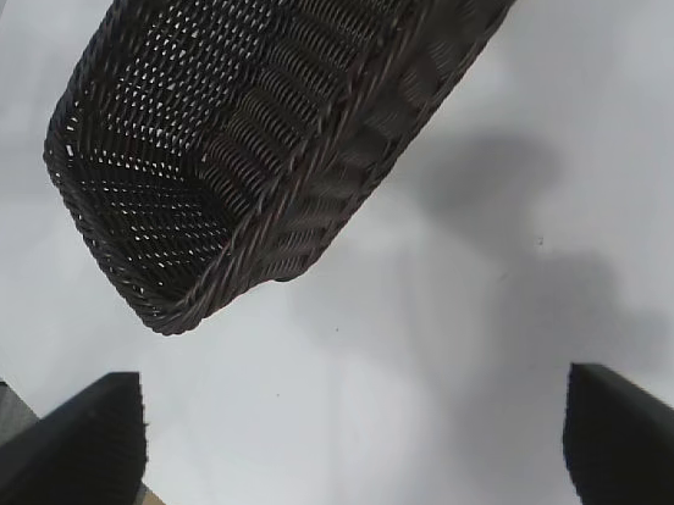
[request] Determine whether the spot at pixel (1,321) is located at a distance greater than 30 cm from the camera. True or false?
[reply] true
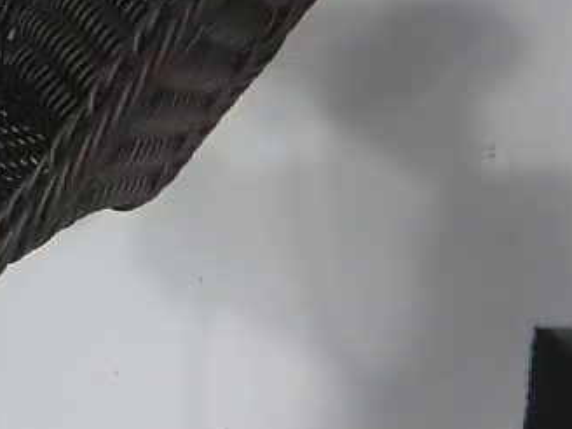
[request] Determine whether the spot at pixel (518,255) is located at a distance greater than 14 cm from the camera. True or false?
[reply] true
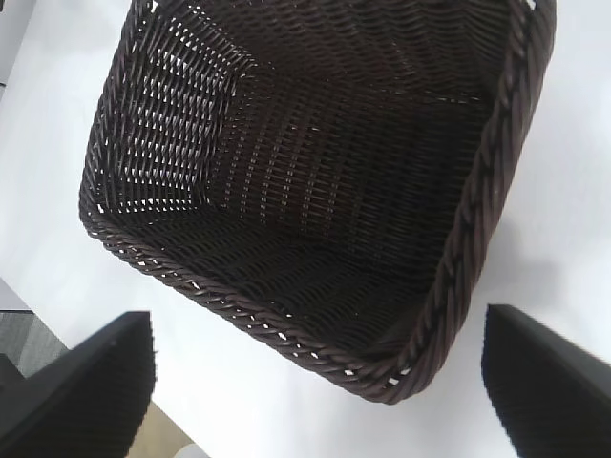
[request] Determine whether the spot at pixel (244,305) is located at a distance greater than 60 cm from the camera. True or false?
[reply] false
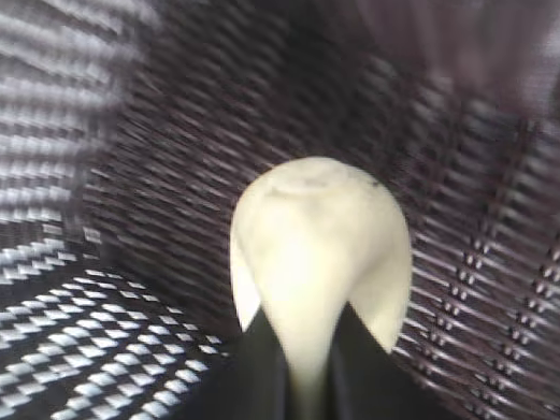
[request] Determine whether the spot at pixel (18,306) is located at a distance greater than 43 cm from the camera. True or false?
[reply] false
